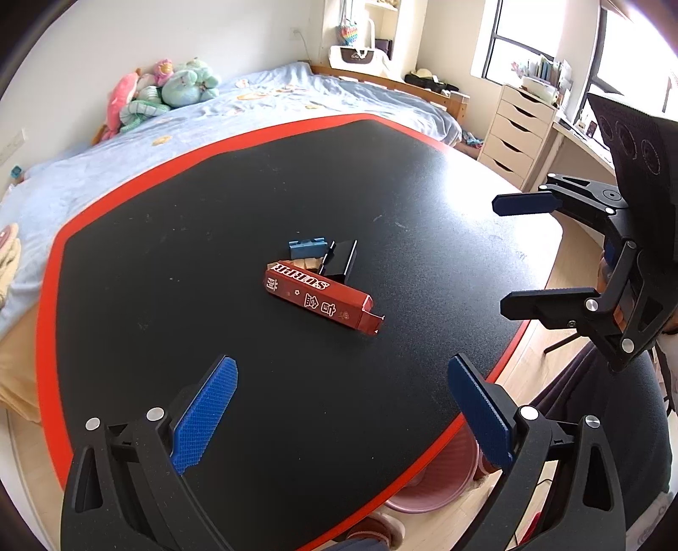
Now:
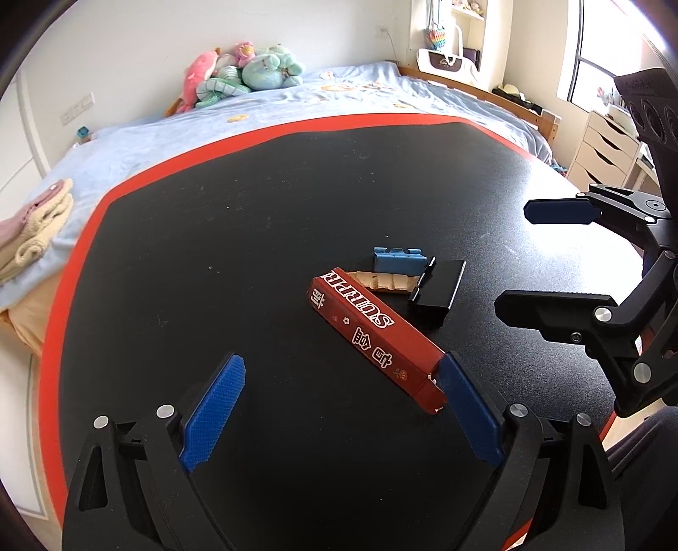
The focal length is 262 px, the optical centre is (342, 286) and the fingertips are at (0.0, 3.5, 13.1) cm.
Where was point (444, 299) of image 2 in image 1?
[341, 269]
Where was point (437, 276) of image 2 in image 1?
[337, 254]
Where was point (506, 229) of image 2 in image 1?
[398, 210]
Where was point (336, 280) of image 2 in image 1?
[282, 268]
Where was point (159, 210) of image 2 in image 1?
[114, 241]
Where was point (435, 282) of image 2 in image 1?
[335, 259]
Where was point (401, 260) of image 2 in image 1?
[309, 247]
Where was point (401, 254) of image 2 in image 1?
[308, 243]
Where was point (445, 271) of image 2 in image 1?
[341, 249]
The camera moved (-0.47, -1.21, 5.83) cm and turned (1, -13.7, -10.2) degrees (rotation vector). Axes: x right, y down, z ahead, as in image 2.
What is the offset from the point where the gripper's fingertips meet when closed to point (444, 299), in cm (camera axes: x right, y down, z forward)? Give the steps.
Match in image 1: (341, 269)
Lens distortion: too large to triangulate
Depth by eye ≈ 13.3 cm
Right of the camera ≈ 5.5 cm
Down from the camera ≈ 0.7 cm
From the fingertips = (right, down, depth) - fingertips = (5.5, 0.7, 13.3) - (0.0, 3.5, 13.1) = (5.5, -2.8, 0.2) cm
Would the fingertips close on that exact spot? no
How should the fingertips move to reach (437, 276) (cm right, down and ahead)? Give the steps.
Match in image 1: (337, 254)
Lens distortion: too large to triangulate
Depth by eye ≈ 14.9 cm
Right of the camera ≈ 5.7 cm
Down from the camera ≈ -0.6 cm
From the fingertips = (right, down, depth) - fingertips = (5.7, -0.6, 14.9) - (0.0, 3.5, 13.1) = (5.7, -4.1, 1.8) cm
Would the fingertips close on that exact spot? no
